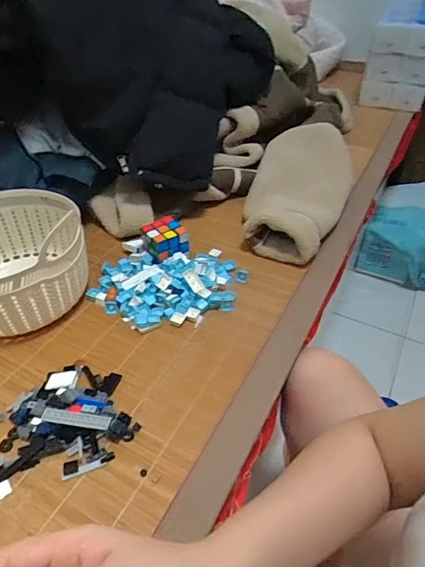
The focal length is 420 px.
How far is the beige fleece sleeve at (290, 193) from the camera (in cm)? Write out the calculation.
Edge pixels: (327, 122), (272, 259)
Physical size ≈ 28.7 cm
Apparent size = √((327 - 272)² + (259 - 122)²) = 148 px
Distance from the camera = focal length · physical size / apparent size = 420 · 28.7 / 148 = 81.4 cm
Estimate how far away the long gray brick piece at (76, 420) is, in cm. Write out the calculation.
Edge pixels: (42, 414), (110, 424)
Physical size ≈ 7.9 cm
Apparent size = √((110 - 42)² + (424 - 414)²) = 69 px
Distance from the camera = focal length · physical size / apparent size = 420 · 7.9 / 69 = 48.1 cm
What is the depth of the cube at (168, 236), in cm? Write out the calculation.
Edge pixels: (144, 246), (186, 231)
Physical size ≈ 7.5 cm
Apparent size = √((186 - 144)² + (246 - 231)²) = 45 px
Distance from the camera = focal length · physical size / apparent size = 420 · 7.5 / 45 = 70.0 cm
